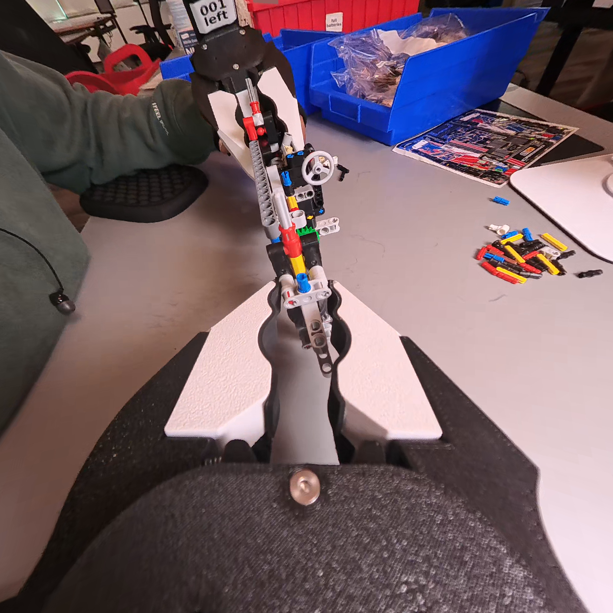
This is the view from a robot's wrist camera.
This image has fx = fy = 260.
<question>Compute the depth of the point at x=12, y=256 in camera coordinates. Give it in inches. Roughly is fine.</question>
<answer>That's 9 inches.</answer>
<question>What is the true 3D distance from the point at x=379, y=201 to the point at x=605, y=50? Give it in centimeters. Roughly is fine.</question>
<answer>About 377 centimeters, straight-line.</answer>
